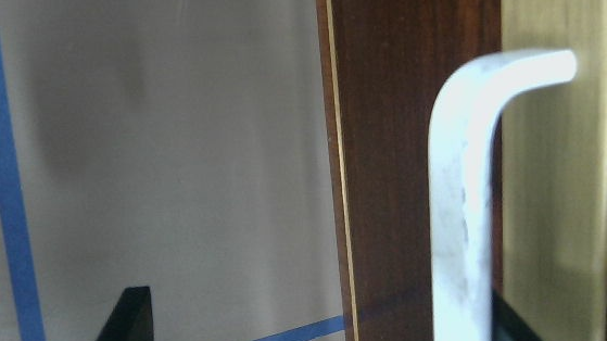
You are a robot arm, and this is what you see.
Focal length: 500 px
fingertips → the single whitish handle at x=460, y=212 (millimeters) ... 61
